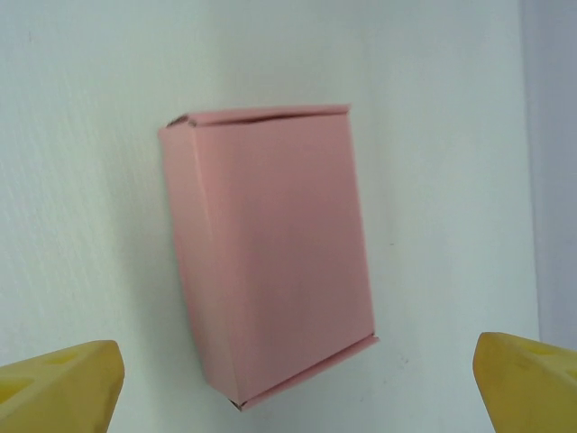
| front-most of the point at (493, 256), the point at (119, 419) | The point at (119, 419). |
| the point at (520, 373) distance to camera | 0.076 meters. |
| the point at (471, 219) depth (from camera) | 0.366 meters. |
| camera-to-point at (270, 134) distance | 0.175 meters. |
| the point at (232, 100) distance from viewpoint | 0.211 meters. |
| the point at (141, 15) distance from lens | 0.181 meters. |
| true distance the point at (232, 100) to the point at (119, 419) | 0.187 meters. |
